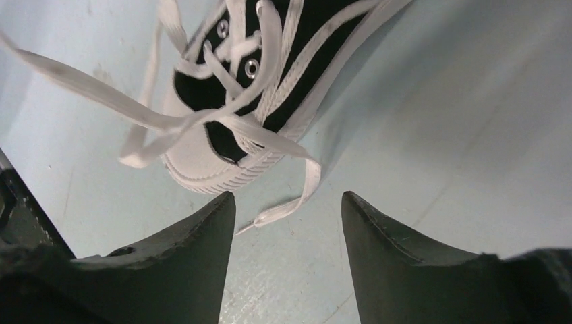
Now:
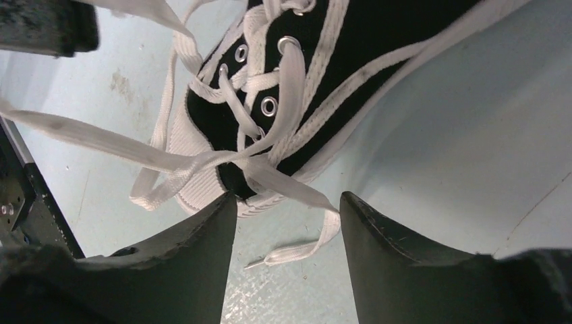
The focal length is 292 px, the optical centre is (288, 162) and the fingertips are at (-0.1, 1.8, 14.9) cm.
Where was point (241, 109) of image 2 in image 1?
[227, 75]
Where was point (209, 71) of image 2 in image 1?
[194, 51]
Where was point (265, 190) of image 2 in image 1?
[255, 149]
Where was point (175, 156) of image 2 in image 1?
[166, 117]
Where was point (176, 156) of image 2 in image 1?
[167, 117]
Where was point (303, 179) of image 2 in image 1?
[288, 137]
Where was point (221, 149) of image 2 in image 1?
[210, 108]
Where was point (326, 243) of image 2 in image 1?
[309, 197]
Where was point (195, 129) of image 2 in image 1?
[183, 102]
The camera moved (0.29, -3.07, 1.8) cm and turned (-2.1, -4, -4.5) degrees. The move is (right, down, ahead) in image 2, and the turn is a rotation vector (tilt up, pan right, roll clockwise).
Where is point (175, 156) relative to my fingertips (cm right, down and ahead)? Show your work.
In image 1: (166, 117)
Lens distortion: small
Corrected for the turn = (166, 117) rotated by (2.1, 4, 4.5) degrees = (193, 99)
Shift in y = 99 - 156 = -57 px
Pixels from centre = 99 - 162 = -63 px
Depth = (focal length * move down - pixels from centre * move ahead) / shift = (292 * (-3.07) - (-63) * 1.8) / (-57) = (-896.44 - (-113.4)) / (-57) = -783.04 / (-57) = 13.7 cm
Right of the camera = (x - centre x) * depth / focal length = (175 - 288) * 13.7 / 292 = -5.3 cm
Down from the camera = (y - centre y) * depth / focal length = (156 - 162) * 13.7 / 292 = -0.3 cm
Offset = (right, down, depth) - fingertips = (-5.3, -0.3, 13.7) - (-0.1, 1.8, 14.9) = (-5.2, -2.1, -1.2) cm
If I closed now, would that point be between the fingertips? no
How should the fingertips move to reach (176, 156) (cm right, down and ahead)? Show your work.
In image 1: (167, 117)
Lens distortion: small
Corrected for the turn = (167, 117) rotated by (2.1, 4, 4.5) degrees = (194, 99)
Shift in y = 99 - 156 = -57 px
Pixels from centre = 99 - 162 = -63 px
Depth = (focal length * move down - pixels from centre * move ahead) / shift = (292 * (-3.07) - (-63) * 1.8) / (-57) = (-896.44 - (-113.4)) / (-57) = -783.04 / (-57) = 13.7 cm
Right of the camera = (x - centre x) * depth / focal length = (176 - 288) * 13.7 / 292 = -5.3 cm
Down from the camera = (y - centre y) * depth / focal length = (156 - 162) * 13.7 / 292 = -0.3 cm
Offset = (right, down, depth) - fingertips = (-5.3, -0.3, 13.7) - (-0.1, 1.8, 14.9) = (-5.2, -2.1, -1.2) cm
If I closed now, would that point be between the fingertips? no
